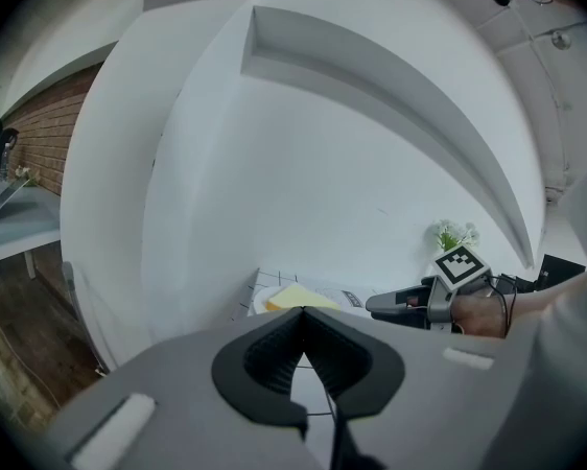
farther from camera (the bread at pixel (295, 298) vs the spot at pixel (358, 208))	The spot at pixel (358, 208)
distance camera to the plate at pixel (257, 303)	28.7 centimeters
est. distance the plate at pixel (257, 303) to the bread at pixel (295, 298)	7.9 centimeters
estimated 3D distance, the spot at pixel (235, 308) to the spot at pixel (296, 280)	24.3 centimeters
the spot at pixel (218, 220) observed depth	44.4 centimeters
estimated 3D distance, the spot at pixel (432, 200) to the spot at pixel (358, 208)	37.2 centimeters
